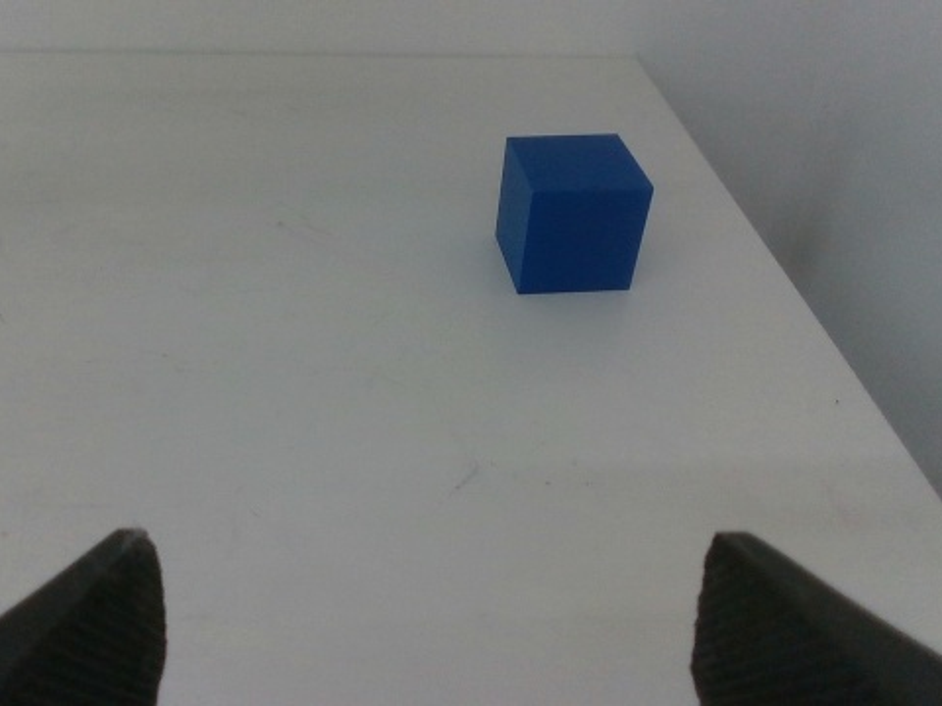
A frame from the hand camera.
What's the lateral misalignment of the blue cube seen at 574,206 relative to the jaws?
Options: left: 6.8cm | right: 6.8cm
right: 6.8cm
In the picture from the camera on the wrist, what's the up/down difference between the blue cube seen at 574,206 and the gripper's direction line? Report lengths in centimetres.
up: 0.6cm
What's the along-axis gap between the gripper tips and the blue cube seen at 574,206?
Options: 25.6cm | 14.3cm
25.6cm
